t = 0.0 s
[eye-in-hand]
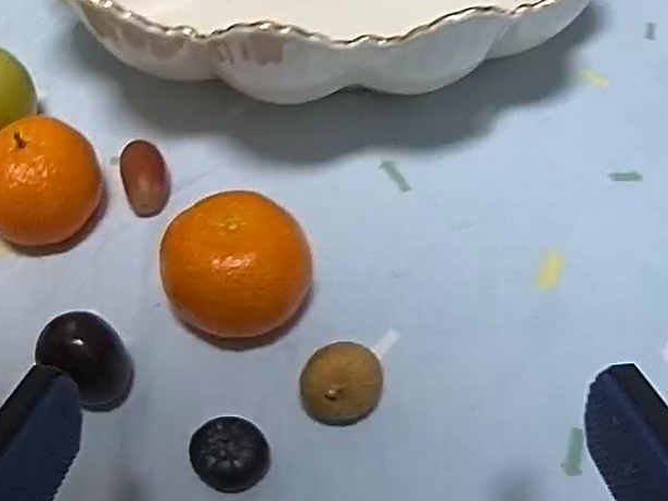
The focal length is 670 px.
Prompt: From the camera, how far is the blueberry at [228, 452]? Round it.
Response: 16 centimeters

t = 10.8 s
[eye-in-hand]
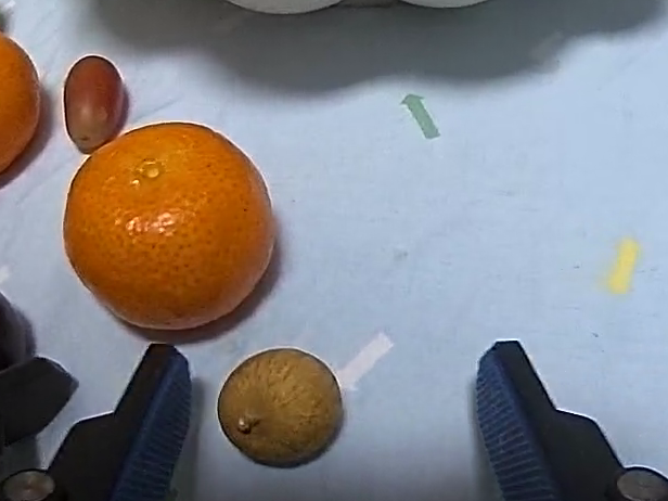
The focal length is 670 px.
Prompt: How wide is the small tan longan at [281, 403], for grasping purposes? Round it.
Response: 2 centimeters

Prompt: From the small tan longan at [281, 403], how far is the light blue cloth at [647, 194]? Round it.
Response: 10 centimeters

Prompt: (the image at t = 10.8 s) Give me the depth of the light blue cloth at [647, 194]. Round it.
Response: 15 centimeters

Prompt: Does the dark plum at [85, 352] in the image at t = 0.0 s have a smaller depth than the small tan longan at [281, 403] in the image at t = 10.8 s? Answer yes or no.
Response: no

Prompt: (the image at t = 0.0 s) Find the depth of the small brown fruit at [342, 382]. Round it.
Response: 17 centimeters

